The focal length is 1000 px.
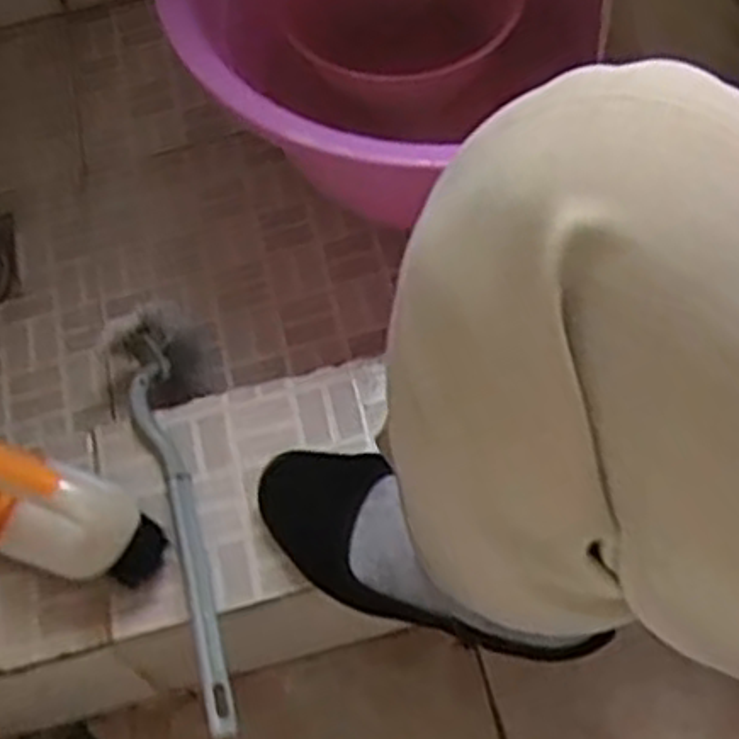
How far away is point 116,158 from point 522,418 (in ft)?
2.43

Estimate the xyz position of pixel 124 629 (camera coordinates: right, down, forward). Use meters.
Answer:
(-0.161, 0.170, 0.680)

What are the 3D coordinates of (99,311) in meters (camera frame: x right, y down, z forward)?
(-0.229, -0.050, 0.854)

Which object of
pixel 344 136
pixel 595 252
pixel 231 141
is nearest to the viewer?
pixel 595 252

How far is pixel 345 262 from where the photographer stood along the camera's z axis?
2.807ft

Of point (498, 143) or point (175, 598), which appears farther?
point (175, 598)

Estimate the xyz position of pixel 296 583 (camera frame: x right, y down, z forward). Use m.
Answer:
(-0.048, 0.141, 0.683)

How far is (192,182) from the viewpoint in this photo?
35.75 inches

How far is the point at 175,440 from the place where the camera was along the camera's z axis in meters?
0.74

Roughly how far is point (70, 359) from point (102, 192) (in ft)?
0.58

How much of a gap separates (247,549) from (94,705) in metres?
0.20

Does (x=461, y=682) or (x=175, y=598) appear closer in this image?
(x=175, y=598)

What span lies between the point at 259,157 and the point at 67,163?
0.18m

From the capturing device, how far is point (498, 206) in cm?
26.6

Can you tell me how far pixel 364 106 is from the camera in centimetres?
81.4

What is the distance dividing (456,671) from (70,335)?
0.41 m

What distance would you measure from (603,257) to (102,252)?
2.306ft

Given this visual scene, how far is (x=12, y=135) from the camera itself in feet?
2.99

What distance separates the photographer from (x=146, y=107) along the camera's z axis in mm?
954

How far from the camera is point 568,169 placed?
253mm

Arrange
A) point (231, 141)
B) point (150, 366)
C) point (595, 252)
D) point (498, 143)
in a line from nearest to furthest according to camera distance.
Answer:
point (595, 252) → point (498, 143) → point (150, 366) → point (231, 141)

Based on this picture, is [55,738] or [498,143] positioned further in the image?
[55,738]

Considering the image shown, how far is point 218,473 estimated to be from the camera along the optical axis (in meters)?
0.72
